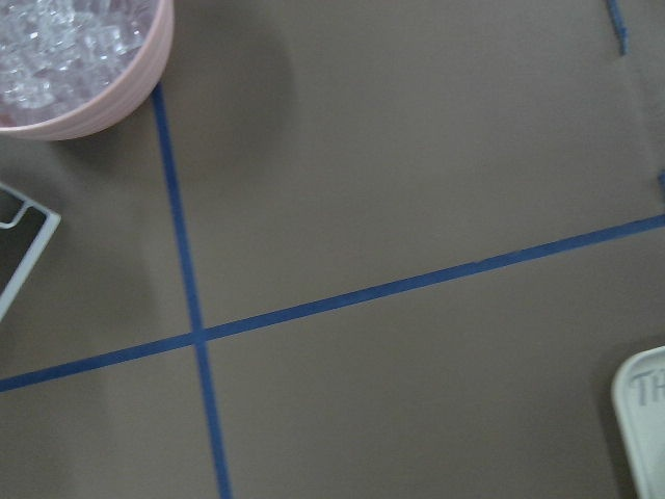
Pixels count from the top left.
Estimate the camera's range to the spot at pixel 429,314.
approx. 39.3 cm
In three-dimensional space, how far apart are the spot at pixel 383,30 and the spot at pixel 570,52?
approx. 16.2 cm
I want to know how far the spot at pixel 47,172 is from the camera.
approx. 41.3 cm
